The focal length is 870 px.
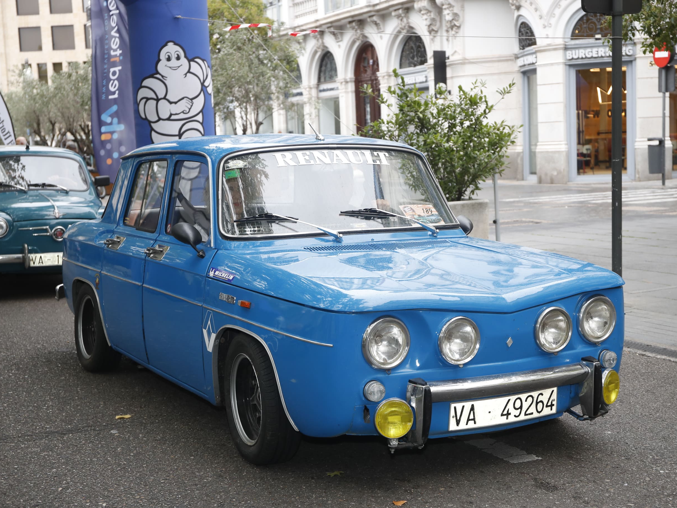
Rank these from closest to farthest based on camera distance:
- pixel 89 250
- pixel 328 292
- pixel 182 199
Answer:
1. pixel 328 292
2. pixel 182 199
3. pixel 89 250

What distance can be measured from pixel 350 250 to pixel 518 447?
135 centimetres

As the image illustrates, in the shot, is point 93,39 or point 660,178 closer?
point 93,39

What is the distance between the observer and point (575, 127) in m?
28.0

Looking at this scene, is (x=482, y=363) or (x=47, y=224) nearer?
(x=482, y=363)

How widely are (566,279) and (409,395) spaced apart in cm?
97

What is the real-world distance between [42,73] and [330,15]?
1898 inches

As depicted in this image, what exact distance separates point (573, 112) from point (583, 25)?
270 centimetres

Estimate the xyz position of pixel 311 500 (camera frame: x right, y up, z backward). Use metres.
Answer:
(-0.12, -1.09, -3.83)

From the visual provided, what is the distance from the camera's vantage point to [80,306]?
21.2 feet

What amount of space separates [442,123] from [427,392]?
743 centimetres

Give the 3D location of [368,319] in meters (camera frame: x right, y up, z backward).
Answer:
(0.12, -0.27, -3.58)

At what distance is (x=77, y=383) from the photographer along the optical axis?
608cm

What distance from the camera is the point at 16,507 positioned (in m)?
3.88

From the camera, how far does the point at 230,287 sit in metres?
4.23

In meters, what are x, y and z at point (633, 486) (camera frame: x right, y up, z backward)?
(1.34, -1.05, -3.90)

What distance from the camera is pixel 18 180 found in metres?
10.7

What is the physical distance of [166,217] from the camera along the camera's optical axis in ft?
17.0

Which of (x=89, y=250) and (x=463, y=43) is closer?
(x=89, y=250)

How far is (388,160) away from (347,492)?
6.81ft

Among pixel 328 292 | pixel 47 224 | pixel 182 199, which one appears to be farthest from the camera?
pixel 47 224

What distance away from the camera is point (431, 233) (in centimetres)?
500

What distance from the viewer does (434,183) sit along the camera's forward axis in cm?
538
